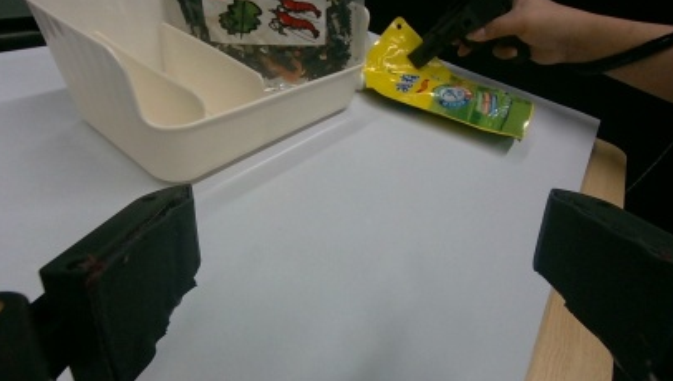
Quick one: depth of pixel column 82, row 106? 25.7 centimeters from the camera.
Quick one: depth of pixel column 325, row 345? 17.6 centimeters from the camera.
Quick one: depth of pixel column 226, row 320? 17.7 centimeters from the camera.
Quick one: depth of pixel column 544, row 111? 45.8 centimeters from the camera.
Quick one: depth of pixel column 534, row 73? 52.7 centimeters from the camera.
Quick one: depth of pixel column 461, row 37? 41.3 centimeters from the camera.
